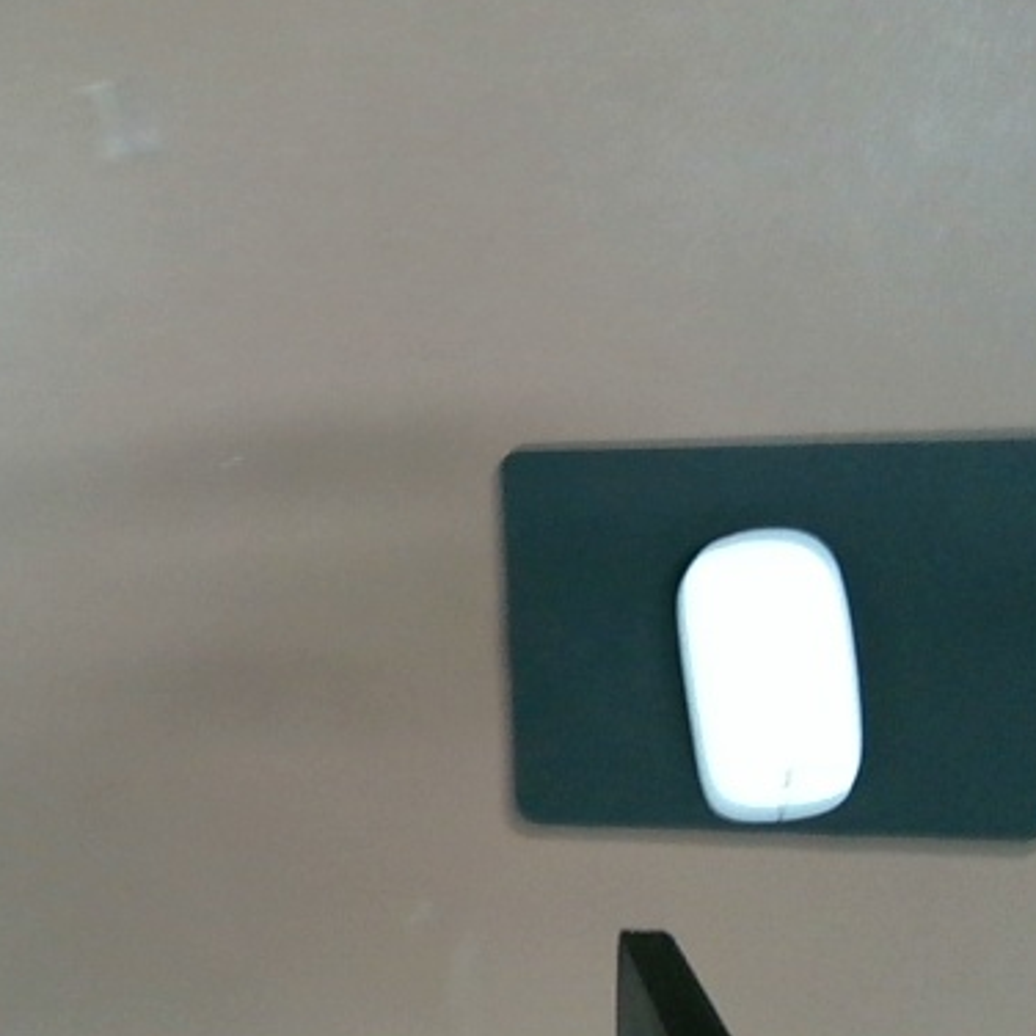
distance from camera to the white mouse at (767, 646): 38.9 centimeters
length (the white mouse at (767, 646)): 11.4 centimeters
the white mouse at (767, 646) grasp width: 5.9 centimeters
